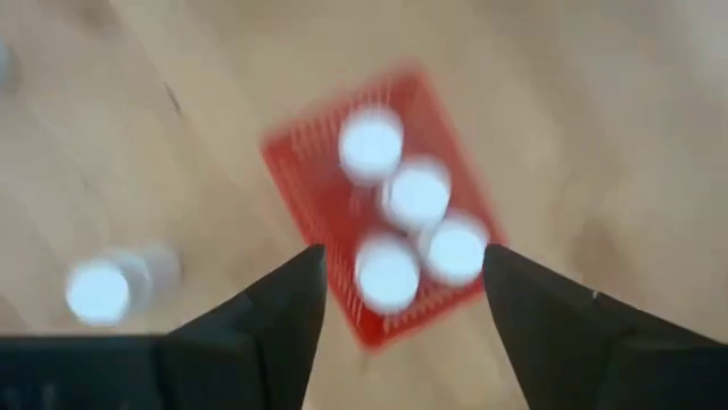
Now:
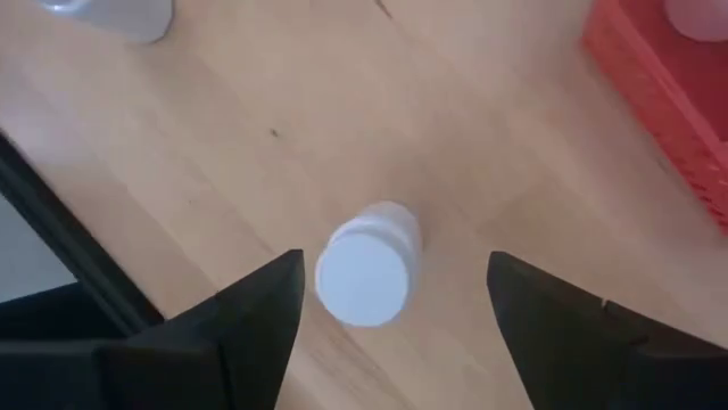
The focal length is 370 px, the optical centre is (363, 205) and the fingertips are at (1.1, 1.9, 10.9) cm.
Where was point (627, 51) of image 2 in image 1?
[278, 175]
